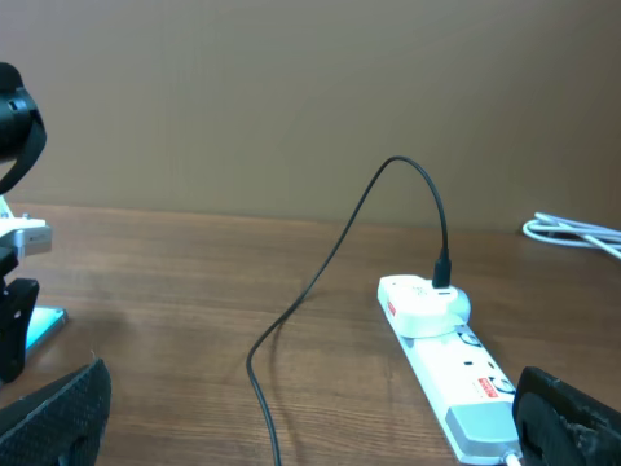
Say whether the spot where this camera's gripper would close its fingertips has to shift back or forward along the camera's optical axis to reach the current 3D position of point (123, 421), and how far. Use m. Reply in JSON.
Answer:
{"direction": "forward", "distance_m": 0.201}

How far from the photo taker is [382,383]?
34.2cm

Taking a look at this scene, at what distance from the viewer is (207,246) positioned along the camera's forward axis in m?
0.54

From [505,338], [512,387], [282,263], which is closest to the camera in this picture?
[512,387]

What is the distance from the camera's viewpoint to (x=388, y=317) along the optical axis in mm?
394

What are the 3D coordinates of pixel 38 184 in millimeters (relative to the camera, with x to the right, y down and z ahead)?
(-414, -74, 637)

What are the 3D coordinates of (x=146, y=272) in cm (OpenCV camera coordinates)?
(-18.5, 4.5, 47.7)

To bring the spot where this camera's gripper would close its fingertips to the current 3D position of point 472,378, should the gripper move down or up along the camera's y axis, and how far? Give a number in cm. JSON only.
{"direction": "down", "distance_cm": 7.6}

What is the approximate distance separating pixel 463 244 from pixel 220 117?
383mm

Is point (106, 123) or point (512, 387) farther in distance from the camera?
point (106, 123)

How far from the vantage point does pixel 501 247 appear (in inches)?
23.03

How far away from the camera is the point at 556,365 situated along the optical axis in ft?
1.23

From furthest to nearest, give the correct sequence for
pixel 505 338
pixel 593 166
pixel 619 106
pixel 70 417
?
1. pixel 593 166
2. pixel 619 106
3. pixel 505 338
4. pixel 70 417

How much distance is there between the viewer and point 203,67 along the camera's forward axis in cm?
55.4

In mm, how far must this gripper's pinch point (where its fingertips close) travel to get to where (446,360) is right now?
270

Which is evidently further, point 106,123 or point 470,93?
point 106,123

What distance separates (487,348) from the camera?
0.39m

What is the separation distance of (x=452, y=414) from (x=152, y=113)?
1.713ft

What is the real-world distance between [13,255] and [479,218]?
22.60 inches

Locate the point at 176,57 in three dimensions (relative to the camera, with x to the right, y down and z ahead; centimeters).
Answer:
(-17.6, -23.1, 55.0)

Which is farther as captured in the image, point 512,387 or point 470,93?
point 470,93

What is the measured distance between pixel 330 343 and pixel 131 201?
0.42m

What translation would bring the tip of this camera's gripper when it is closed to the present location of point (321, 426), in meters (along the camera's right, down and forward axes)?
(0.008, 0.104, 0.206)

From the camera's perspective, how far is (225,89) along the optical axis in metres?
0.56

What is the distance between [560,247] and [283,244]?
1.296 feet

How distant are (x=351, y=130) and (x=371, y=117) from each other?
0.03 metres

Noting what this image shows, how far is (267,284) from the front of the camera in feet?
1.54
